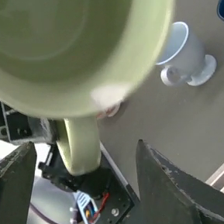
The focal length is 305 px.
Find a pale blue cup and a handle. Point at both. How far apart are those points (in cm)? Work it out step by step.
Pale blue cup: pixel (184, 57), depth ≈ 49.6 cm
Handle: pixel (78, 144), depth ≈ 13.9 cm
Difference in the image plane ≈ 18.5 cm
Depth difference = 49.6 - 13.9 = 35.7 cm
Distance = √(difference in the image plane² + depth difference²) = √(18.5² + 35.7²) = 40.2 cm
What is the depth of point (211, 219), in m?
0.063
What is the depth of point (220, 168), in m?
0.429
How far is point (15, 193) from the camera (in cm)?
10.8
